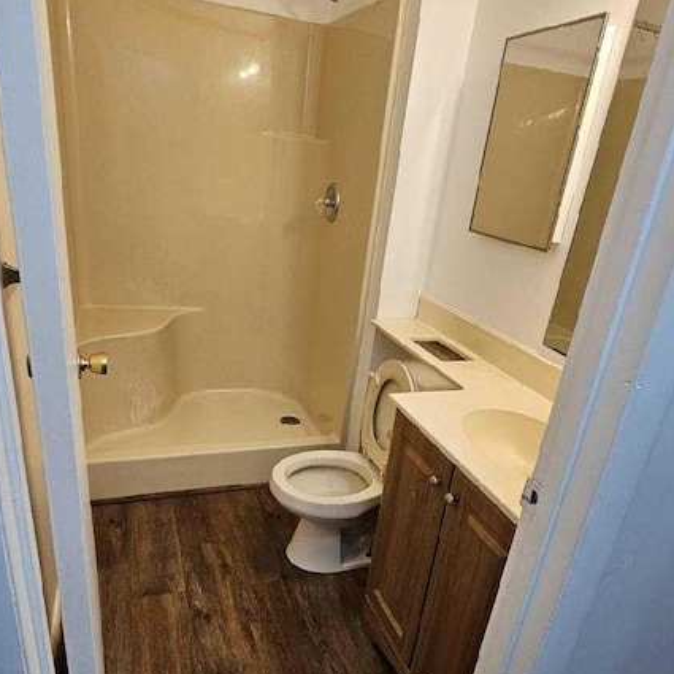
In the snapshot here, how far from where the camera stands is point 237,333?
3021 mm

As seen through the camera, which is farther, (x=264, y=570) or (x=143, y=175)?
(x=143, y=175)

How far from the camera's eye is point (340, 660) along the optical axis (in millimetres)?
1553

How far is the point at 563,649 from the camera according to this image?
84 cm

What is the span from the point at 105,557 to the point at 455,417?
139 centimetres

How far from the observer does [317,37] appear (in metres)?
2.78

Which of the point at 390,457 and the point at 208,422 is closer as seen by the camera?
the point at 390,457

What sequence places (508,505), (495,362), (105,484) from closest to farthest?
1. (508,505)
2. (495,362)
3. (105,484)

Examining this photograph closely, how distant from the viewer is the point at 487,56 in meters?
1.93

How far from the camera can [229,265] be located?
293cm

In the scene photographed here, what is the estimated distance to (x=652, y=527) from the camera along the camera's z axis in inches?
32.2

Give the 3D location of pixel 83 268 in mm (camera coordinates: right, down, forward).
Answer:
(-1264, -325, 2681)

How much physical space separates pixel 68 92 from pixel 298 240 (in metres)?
1.23

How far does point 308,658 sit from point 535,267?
1.40 metres

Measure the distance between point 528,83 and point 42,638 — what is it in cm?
185

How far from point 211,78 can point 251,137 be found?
0.30 meters

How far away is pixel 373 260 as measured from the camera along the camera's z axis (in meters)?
2.20

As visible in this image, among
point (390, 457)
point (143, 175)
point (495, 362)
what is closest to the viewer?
point (390, 457)

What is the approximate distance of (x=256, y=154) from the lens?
112 inches

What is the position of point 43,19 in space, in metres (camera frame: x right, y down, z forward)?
(-0.36, -0.38, 0.70)

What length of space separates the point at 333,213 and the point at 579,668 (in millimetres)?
2154

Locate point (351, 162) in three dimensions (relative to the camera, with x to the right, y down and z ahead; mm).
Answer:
(59, -745, 2459)

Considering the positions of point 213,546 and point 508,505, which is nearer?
point 508,505
